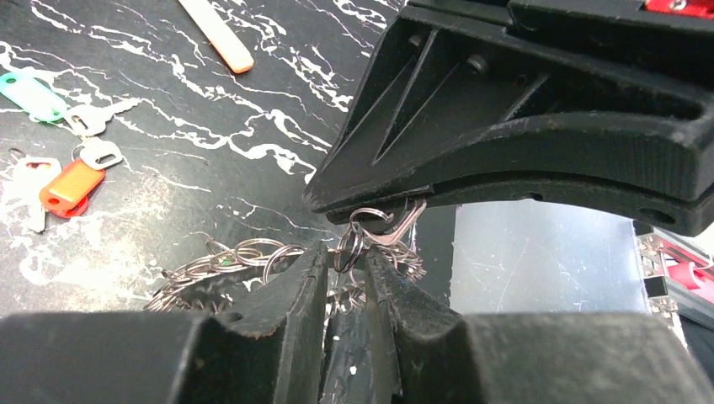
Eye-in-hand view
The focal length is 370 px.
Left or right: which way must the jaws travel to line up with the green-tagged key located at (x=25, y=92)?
Left
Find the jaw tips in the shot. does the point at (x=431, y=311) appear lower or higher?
Lower
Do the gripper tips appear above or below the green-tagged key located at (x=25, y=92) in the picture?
Below
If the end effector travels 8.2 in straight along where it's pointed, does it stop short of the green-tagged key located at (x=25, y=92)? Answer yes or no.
No
